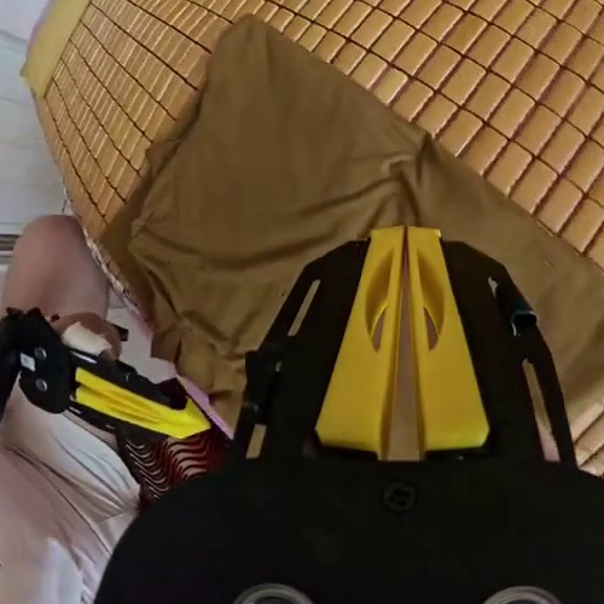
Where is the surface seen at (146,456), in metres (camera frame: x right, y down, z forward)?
(-0.241, 0.235, 0.482)

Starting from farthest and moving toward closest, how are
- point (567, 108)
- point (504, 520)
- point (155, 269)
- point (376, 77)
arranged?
point (155, 269), point (376, 77), point (567, 108), point (504, 520)

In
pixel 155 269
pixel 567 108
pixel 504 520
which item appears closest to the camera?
pixel 504 520

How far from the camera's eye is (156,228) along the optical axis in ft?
1.14

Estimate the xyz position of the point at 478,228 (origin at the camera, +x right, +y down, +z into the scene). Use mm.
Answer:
(118, -47, 203)

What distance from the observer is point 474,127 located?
193mm

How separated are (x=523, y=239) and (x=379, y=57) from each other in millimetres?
184

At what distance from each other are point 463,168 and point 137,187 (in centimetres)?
34.5

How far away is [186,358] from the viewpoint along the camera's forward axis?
0.34 meters

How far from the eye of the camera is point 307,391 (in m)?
0.07

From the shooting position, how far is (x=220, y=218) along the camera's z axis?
0.997 feet

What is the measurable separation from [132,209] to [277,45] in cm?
23.9

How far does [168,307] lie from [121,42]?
0.39 m

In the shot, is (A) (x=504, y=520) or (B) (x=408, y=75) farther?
(B) (x=408, y=75)

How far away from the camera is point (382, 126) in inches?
8.81

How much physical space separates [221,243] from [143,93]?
23.4cm

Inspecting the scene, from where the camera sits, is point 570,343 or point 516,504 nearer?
point 516,504

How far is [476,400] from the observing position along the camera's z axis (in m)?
0.06

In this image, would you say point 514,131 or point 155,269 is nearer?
point 514,131

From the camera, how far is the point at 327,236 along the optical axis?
256 mm

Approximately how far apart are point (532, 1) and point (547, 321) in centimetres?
25.4

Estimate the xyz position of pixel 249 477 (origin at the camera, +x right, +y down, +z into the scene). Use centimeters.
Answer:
(-1.0, 3.1, 5.7)

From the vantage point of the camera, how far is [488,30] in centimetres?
17.2
